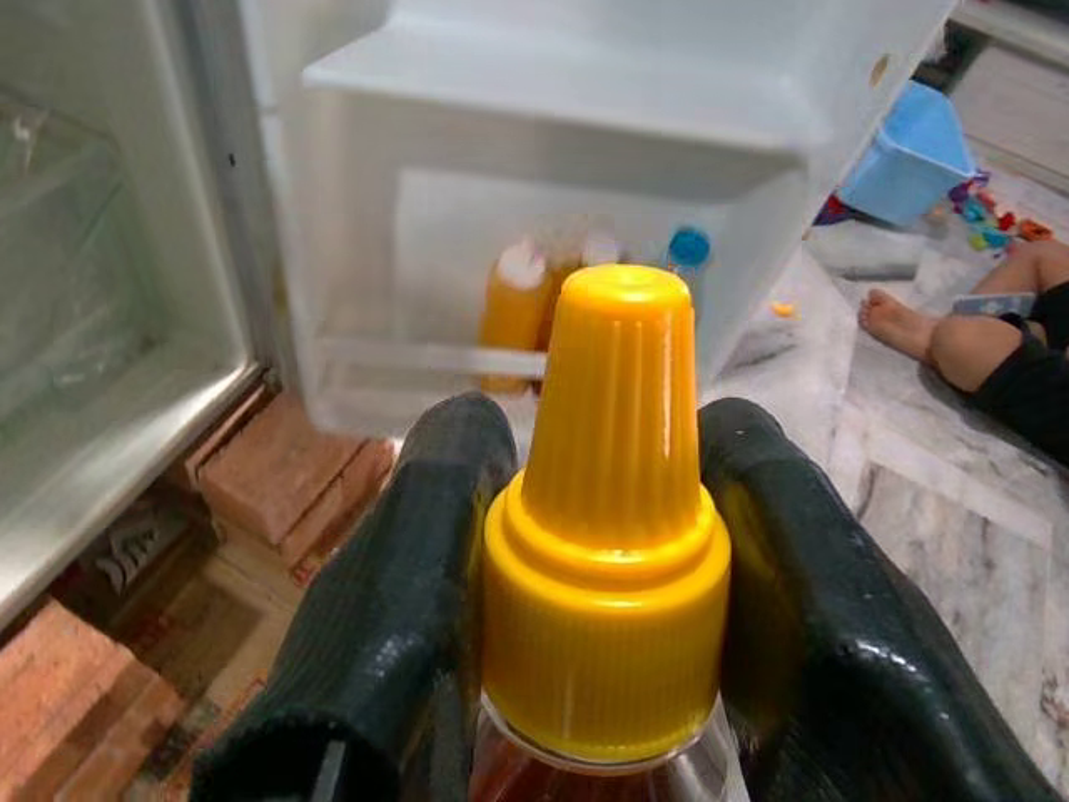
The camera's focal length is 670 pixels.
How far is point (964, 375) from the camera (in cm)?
112.0
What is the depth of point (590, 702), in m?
0.07
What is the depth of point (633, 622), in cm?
6.4
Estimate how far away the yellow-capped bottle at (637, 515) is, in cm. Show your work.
Real size ≈ 2.5 cm
Opposite edges: (491, 507), (721, 520)
Size in the image = √((721 - 491)² + (520 - 507)²) = 230 px
Depth = focal length × real size / size in the image = 670 × 2.5 / 230 = 7.3 cm
